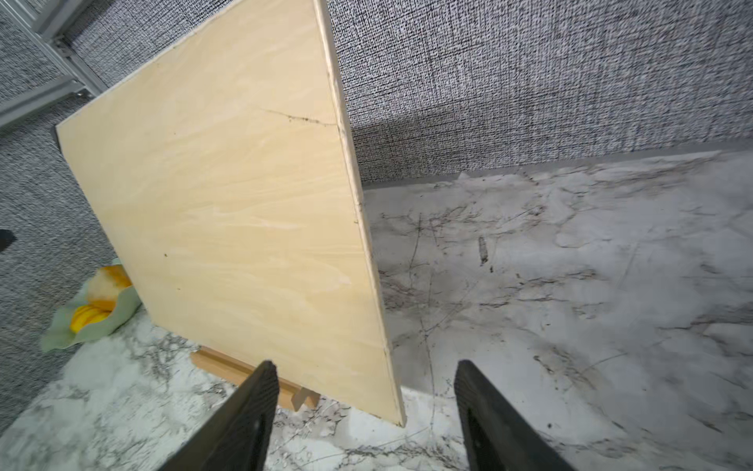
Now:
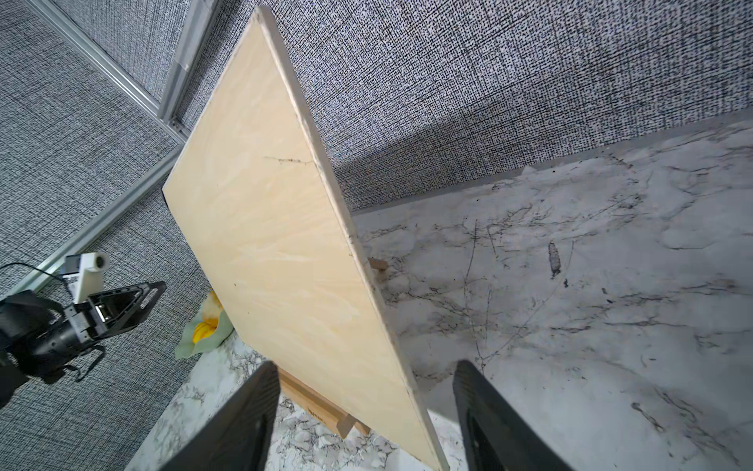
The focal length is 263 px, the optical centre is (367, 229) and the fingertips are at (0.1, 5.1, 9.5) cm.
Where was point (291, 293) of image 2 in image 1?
[260, 263]
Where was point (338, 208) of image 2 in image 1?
[353, 175]
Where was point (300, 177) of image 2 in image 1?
[313, 138]
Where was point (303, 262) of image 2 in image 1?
[291, 228]
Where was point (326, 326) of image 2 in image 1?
[300, 297]
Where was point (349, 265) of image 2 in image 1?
[351, 233]
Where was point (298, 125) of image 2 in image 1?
[328, 84]
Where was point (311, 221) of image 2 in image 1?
[314, 186]
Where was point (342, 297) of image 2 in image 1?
[333, 265]
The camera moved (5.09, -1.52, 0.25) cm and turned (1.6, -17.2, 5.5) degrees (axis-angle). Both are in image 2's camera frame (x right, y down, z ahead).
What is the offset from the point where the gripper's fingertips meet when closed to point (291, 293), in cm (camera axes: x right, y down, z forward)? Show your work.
Same point in image 1: (260, 263)
Lens distortion: small
Corrected for the turn = (260, 263) rotated by (-1.6, 17.2, -5.5) degrees = (348, 274)
Parallax in x = 348 - 291 = 57 px
Pixels from centre = 348 - 367 = -19 px
Depth = (focal length * move right - pixels from centre * move ahead) / parallax = (263 * 5.09 - (-19) * 0.25) / 57 = (1338.67 - (-4.75)) / 57 = 1343.42 / 57 = 23.6 cm
Right of the camera ~ -6.7 cm
Down from the camera ~ 5.3 cm
From the fingertips = (right, down, depth) - fingertips = (-6.7, 5.3, 23.6) - (0.1, 5.1, 9.5) = (-6.8, 0.2, 14.1) cm
Between the fingers? no
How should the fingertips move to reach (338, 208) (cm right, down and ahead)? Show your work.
Same point in image 1: (353, 175)
Lens distortion: small
Corrected for the turn = (353, 175) rotated by (-1.6, 17.2, -5.5) degrees = (428, 179)
Parallax in x = 428 - 338 = 90 px
Pixels from centre = 428 - 367 = 61 px
Depth = (focal length * move right - pixels from centre * move ahead) / parallax = (263 * 5.09 - 61 * 0.25) / 90 = (1338.67 - 15.25) / 90 = 1323.42 / 90 = 14.7 cm
Right of the camera = (x - centre x) * depth / focal length = (338 - 367) * 14.7 / 263 = -1.6 cm
Down from the camera = (y - centre y) * depth / focal length = (208 - 229) * 14.7 / 263 = -1.2 cm
From the fingertips = (right, down, depth) - fingertips = (-1.6, -1.2, 14.7) - (0.1, 5.1, 9.5) = (-1.7, -6.3, 5.2) cm
Between the fingers? no
